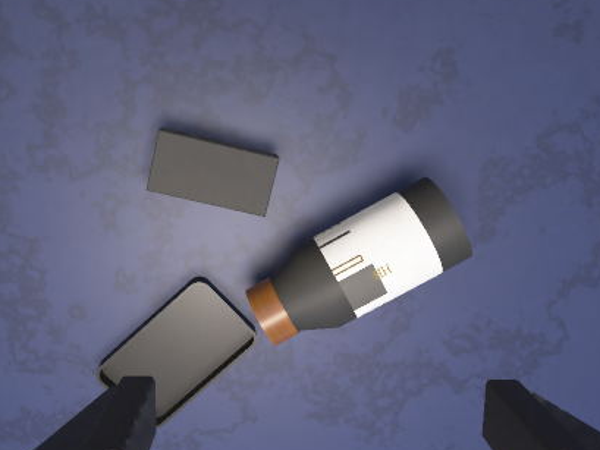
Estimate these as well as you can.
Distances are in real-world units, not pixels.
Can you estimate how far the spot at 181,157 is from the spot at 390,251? 10.2 centimetres
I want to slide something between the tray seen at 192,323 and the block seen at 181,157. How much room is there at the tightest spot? 4.0 centimetres
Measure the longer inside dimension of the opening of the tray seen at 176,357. 7.2 centimetres
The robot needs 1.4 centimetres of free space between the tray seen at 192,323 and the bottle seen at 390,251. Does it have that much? No
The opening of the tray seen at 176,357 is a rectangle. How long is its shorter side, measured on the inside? 4.2 centimetres
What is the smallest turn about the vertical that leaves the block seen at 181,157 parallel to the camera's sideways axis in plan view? 15 degrees
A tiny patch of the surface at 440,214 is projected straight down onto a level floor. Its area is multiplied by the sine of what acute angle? 64 degrees
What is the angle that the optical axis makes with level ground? 75 degrees
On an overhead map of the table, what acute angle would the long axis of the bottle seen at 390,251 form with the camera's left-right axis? 28 degrees
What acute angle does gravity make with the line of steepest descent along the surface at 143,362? 90 degrees
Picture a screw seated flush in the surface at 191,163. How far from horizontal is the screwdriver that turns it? 90 degrees
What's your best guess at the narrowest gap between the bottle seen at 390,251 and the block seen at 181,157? 2.0 centimetres
